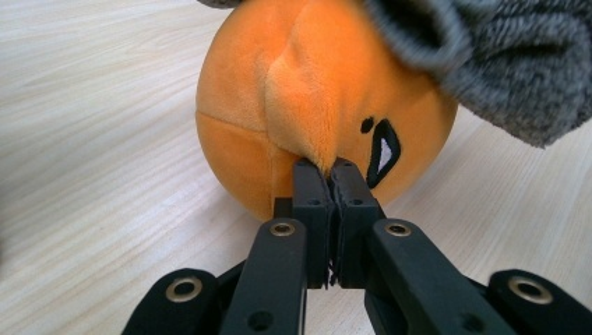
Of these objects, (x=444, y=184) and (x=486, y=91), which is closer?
(x=486, y=91)

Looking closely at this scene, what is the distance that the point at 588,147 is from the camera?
0.257 metres

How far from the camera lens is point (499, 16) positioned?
108 millimetres

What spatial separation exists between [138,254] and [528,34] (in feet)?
0.632

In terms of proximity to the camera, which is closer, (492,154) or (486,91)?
(486,91)

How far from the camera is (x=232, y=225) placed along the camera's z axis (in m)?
0.170

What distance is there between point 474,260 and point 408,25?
5.75 inches

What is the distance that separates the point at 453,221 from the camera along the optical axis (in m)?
0.192

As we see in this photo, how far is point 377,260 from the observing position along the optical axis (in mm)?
68

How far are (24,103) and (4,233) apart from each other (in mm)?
100

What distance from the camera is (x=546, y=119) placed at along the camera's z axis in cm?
11.8

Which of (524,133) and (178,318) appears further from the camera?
(524,133)

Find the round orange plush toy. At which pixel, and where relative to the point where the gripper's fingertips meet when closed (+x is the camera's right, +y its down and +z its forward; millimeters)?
[307, 91], offset (-6, -29, -27)

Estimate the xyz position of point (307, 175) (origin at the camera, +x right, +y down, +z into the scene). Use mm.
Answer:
(3, 2, 87)

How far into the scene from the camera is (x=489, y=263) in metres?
0.177

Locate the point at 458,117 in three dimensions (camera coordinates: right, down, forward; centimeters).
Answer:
(14.0, -4.3, 25.9)

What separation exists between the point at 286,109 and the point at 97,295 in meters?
0.128

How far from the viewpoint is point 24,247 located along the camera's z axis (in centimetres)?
14.7
